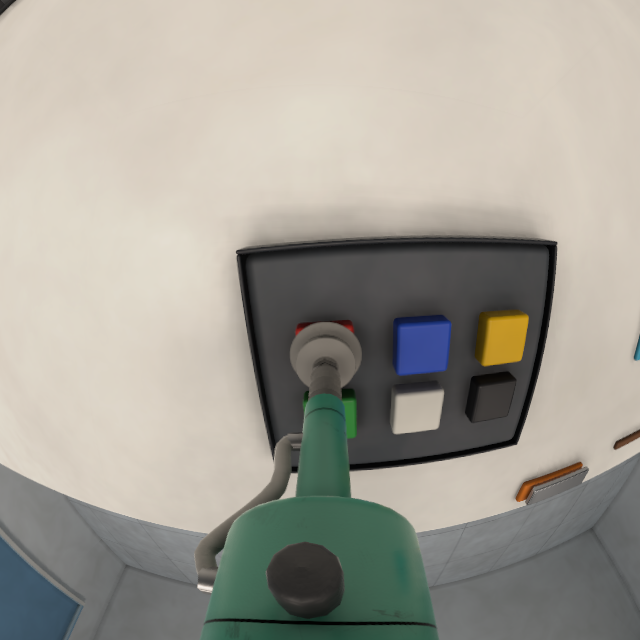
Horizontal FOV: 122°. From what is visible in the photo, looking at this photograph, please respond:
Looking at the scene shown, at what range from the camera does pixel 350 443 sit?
22.3 cm

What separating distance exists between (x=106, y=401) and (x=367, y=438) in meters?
0.259

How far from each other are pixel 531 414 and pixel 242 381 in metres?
0.280

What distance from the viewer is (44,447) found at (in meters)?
0.289

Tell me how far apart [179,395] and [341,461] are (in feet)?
0.648

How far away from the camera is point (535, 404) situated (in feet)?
0.778

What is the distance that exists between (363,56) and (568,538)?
13.499 ft

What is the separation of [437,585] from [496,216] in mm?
3321

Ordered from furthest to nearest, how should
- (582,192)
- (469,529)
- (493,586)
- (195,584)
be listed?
(195,584) > (493,586) > (469,529) > (582,192)

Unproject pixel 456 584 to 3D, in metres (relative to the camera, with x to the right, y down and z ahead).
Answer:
(1.323, 2.564, 1.886)

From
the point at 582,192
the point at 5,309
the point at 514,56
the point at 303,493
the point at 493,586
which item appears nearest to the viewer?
the point at 303,493

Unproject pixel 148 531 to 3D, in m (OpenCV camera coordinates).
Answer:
(-1.360, 1.677, 1.688)

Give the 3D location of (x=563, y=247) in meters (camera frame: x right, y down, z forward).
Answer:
(0.204, -0.061, 0.188)

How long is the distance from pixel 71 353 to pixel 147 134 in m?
0.222

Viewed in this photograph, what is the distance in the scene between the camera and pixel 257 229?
19.3 centimetres

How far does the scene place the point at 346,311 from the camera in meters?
0.188

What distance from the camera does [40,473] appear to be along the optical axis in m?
0.319

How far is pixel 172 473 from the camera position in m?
0.275

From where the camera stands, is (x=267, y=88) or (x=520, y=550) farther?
(x=520, y=550)

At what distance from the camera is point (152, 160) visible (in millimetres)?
176

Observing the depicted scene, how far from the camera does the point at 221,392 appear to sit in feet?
0.774

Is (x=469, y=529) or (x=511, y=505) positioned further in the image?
(x=469, y=529)

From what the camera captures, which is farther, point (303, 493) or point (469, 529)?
point (469, 529)
